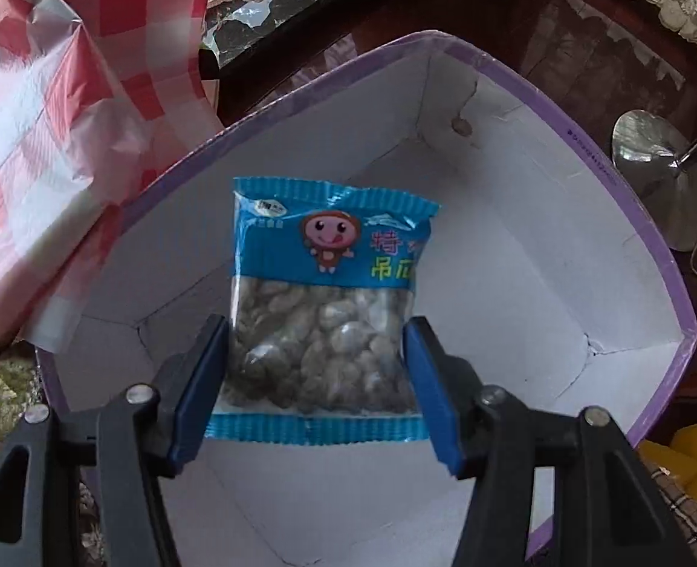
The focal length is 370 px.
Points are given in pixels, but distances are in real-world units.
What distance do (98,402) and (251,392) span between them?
144 mm

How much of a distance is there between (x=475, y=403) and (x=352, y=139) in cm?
19.7

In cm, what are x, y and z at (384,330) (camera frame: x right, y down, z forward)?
(1.2, 1.6, 12.4)

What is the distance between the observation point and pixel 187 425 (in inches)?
3.04

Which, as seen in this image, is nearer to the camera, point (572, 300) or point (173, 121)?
point (572, 300)

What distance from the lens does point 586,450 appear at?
6.5 cm

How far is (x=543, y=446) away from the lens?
72mm

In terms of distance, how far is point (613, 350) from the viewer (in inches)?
8.42

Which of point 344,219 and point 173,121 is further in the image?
point 173,121

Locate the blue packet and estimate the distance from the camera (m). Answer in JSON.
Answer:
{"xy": [322, 302], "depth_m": 0.123}

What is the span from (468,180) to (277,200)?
0.640ft

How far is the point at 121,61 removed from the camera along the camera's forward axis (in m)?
0.276

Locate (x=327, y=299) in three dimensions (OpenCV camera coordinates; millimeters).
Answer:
(-7, 5, 123)

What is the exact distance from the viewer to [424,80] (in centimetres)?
21.1

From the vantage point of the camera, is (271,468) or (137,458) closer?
(137,458)

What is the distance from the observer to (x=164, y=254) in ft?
0.655

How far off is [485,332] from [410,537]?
162 mm

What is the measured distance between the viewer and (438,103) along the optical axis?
227mm
